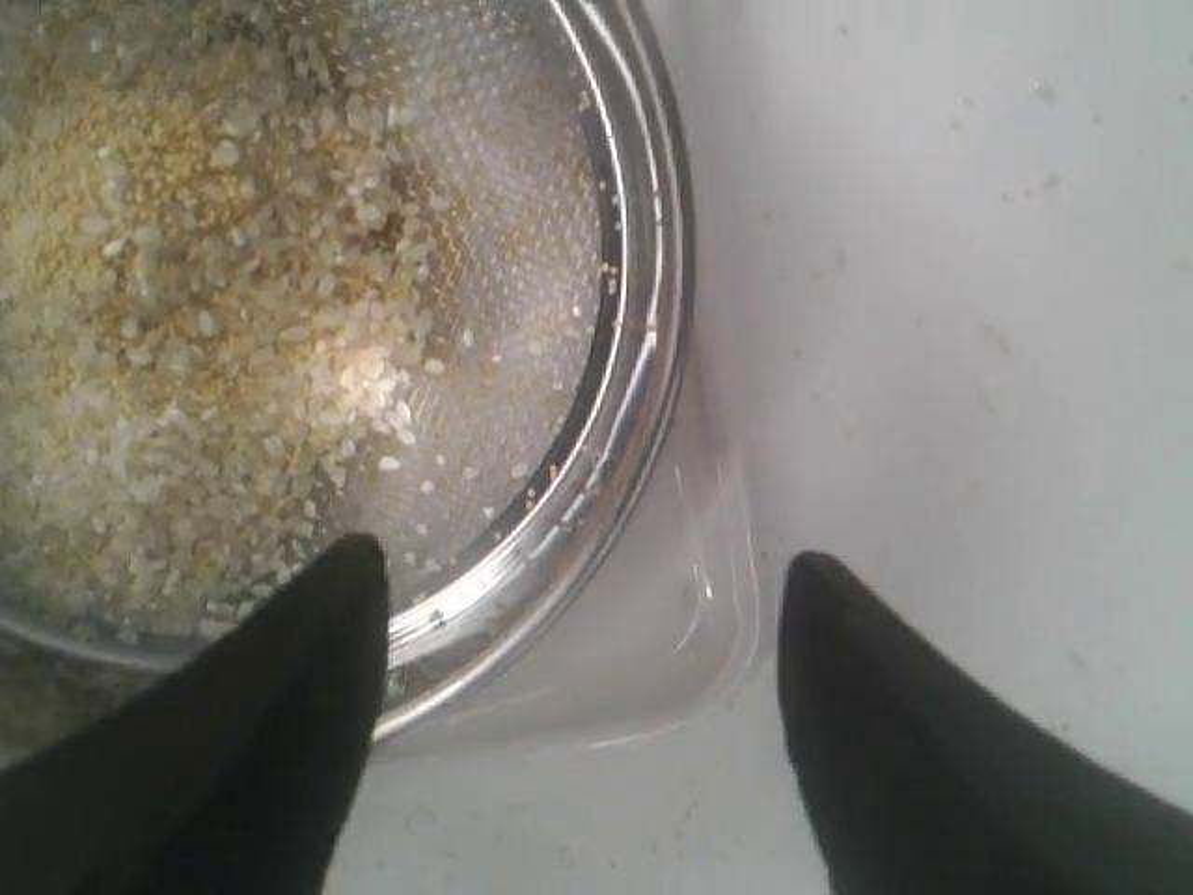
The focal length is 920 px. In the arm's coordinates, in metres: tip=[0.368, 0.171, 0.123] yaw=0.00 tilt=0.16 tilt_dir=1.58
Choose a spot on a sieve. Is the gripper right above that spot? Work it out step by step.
Sieve: at (535, 107)
Going straight down, the gripper lands at: (586, 455)
Error right in the image ≈ -0.013 m
Error up in the image ≈ 0.080 m
Image right, in the arm's axes = (cos(yaw), sin(yaw)) = (cos(0.00), sin(0.00)) = (1.000, 0.000)
Image up, in the arm's axes = (-sin(yaw), cos(yaw)) = (0.000, 1.000)
Move = error right × image right + error up × image up = -0.013 × (1.000, 0.000) + 0.080 × (0.000, 1.000) = (-0.013, 0.080) m
Goal = tip + move = (0.368, 0.171) + (-0.013, 0.080) = (0.355, 0.251) m
Length of the move = √((-0.013)² + 0.080²) = 0.081 m
Lined up (within 0.02 m)? 0.081 ≥ 0.02, so no
